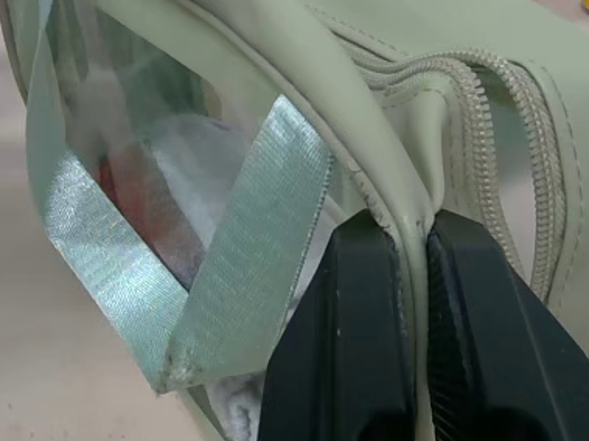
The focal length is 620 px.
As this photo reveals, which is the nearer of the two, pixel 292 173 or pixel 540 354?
pixel 540 354

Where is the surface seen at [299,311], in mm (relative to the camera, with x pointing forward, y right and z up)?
(74, 1, -11)

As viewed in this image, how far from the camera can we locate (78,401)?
0.242m

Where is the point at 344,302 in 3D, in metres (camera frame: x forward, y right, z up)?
(0.071, 0.006, -0.009)

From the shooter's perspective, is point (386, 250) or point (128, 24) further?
point (128, 24)

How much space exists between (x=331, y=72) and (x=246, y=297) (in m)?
0.050

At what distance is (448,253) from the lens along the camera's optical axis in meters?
0.077

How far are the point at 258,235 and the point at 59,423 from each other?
155 mm

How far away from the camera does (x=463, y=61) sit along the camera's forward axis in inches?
4.25

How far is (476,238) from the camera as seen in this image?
0.260ft

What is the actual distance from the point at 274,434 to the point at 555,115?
0.253 ft

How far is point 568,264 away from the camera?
0.115 m

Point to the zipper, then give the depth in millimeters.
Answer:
(546, 163), 107 millimeters

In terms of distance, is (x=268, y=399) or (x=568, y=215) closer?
(x=268, y=399)

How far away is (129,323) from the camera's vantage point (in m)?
0.181

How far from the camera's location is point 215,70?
129 millimetres

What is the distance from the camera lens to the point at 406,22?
0.128 metres

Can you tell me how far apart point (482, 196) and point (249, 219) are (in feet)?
0.148
